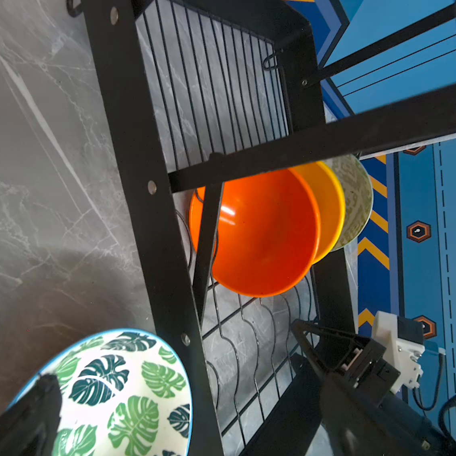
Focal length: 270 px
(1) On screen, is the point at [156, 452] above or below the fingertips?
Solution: Below
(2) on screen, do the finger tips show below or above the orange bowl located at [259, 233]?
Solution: Below
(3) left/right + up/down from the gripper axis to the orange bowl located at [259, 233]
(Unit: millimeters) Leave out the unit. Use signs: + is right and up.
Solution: [+59, -22]
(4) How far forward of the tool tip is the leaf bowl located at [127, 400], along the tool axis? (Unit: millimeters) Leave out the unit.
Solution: 63
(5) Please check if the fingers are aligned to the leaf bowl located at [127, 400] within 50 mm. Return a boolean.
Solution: False
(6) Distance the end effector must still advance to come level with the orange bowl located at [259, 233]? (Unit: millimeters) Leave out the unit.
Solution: 161
